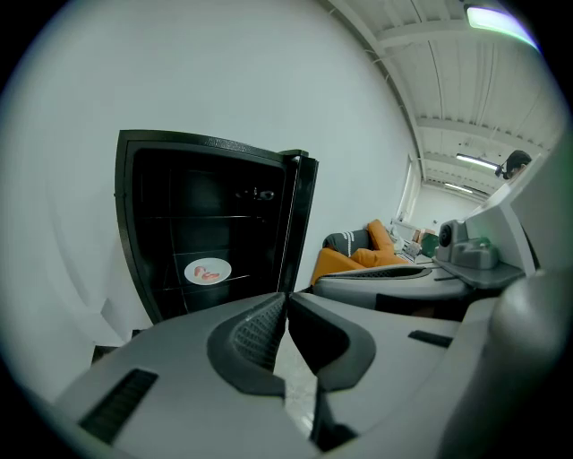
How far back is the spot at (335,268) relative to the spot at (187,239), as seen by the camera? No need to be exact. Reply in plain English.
The spot at (335,268) is farther by 568mm.
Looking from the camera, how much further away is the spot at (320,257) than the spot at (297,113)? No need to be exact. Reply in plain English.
Around 563mm deeper.
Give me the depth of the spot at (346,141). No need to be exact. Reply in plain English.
The depth is 877mm.
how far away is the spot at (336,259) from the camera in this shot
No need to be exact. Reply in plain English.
Around 1050mm.
